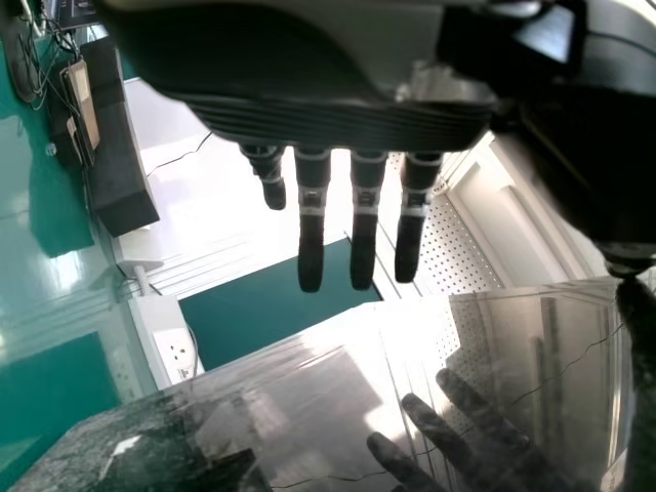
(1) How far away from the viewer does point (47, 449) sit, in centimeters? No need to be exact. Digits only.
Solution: 19
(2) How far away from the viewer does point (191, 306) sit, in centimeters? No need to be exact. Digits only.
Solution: 77
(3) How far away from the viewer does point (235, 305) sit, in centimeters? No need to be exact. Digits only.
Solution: 79
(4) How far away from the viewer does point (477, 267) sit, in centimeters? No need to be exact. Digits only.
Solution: 96
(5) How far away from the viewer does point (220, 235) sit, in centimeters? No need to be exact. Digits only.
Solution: 85
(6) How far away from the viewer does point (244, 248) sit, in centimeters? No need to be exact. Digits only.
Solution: 85
